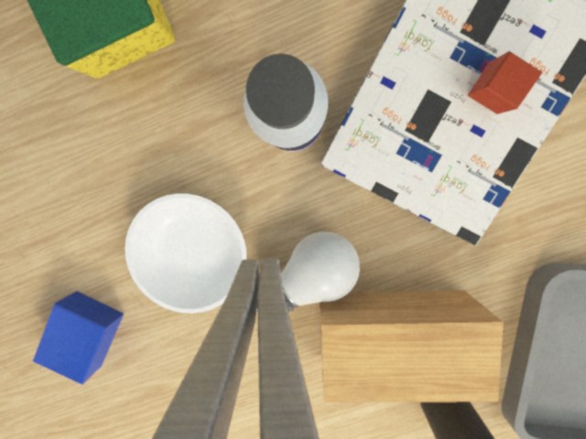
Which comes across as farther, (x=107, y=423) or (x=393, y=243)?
(x=107, y=423)

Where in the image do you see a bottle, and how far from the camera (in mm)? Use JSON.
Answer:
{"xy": [286, 102], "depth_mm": 140}

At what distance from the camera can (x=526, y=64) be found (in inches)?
7.09

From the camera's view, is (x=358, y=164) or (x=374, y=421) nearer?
(x=358, y=164)

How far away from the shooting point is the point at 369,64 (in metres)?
0.23

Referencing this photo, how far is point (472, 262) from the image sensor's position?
0.816 ft

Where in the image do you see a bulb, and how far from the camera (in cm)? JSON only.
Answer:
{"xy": [320, 270], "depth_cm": 20.6}

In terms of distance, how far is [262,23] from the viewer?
0.747ft

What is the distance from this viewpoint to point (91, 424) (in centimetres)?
29.2

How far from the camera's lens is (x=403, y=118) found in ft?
0.69

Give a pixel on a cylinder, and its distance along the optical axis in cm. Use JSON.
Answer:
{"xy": [455, 421], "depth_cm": 22.7}

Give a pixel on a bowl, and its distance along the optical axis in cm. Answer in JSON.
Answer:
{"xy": [184, 252], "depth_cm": 25.5}

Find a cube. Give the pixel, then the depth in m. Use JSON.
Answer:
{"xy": [504, 83], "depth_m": 0.182}

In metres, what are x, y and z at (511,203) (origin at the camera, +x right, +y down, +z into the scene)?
(0.162, -0.012, 0.240)

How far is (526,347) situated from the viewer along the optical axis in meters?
0.24

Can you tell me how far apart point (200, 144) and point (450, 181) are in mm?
181

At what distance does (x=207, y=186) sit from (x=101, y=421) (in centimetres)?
23.7

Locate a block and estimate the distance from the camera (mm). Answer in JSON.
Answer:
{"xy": [409, 347], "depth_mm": 208}

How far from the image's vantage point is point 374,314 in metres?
0.22

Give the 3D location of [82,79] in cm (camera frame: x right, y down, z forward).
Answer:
(-15.6, -10.5, 24.1)

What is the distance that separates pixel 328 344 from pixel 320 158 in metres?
0.13

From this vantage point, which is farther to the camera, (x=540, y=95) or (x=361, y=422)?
(x=361, y=422)

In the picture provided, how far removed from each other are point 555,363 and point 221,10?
0.37m
